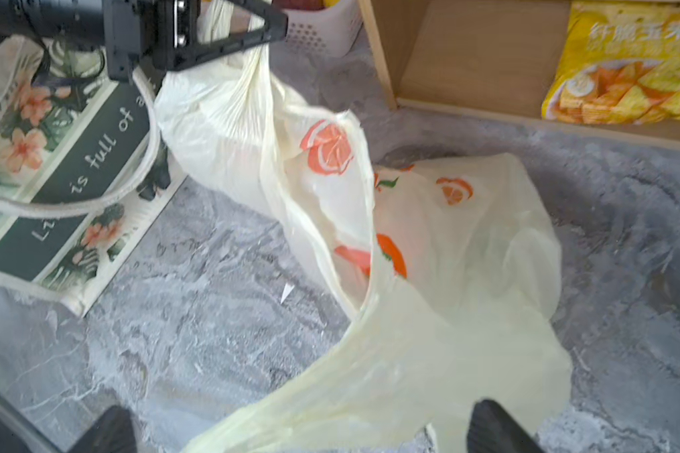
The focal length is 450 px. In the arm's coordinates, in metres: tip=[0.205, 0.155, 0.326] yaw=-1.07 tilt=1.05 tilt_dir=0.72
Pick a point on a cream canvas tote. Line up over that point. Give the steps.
Cream canvas tote: at (18, 166)
Going straight down, the gripper lands at: (435, 451)
Gap right in the image ≈ -0.322 m
Gap up in the image ≈ 0.214 m
Image right, in the arm's axes = (cos(yaw), sin(yaw)) = (cos(-1.07), sin(-1.07)) = (0.480, -0.877)
Image up, in the arm's axes = (-sin(yaw), cos(yaw)) = (0.877, 0.480)
Move = gap right × image right + gap up × image up = -0.322 × (0.480, -0.877) + 0.214 × (0.877, 0.480) = (0.033, 0.385) m
Target = tip + move = (0.205, 0.155) + (0.033, 0.385) = (0.238, 0.540) m
Length of the move = √(0.033² + 0.385²) = 0.386 m
Lined up already (within 0.02 m)? 0.386 ≥ 0.02, so no
